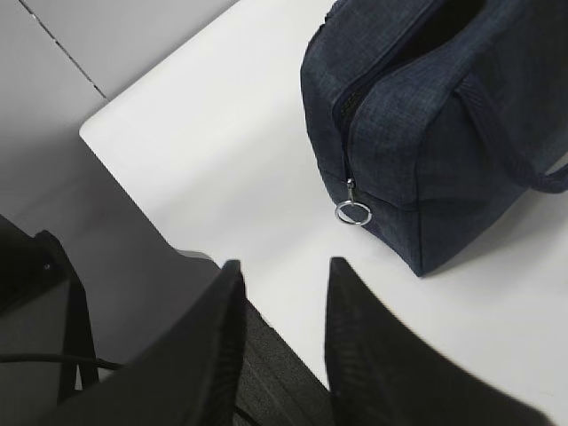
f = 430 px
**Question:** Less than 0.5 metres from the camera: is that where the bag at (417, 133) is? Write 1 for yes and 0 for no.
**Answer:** 1

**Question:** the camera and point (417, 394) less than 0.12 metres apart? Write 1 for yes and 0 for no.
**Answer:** 1

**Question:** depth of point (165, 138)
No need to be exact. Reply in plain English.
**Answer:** Approximately 0.68 metres.

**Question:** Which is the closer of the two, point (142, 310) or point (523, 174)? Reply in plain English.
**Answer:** Point (523, 174) is closer.

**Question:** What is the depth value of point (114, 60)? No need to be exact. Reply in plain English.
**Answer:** Estimated at 0.79 metres.

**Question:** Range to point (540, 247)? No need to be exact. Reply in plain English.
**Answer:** It's 0.34 metres away.

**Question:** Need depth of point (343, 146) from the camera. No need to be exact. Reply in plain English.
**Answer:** 0.29 metres or so.

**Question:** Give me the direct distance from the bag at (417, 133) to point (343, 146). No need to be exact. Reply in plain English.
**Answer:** About 0.06 metres, straight-line.

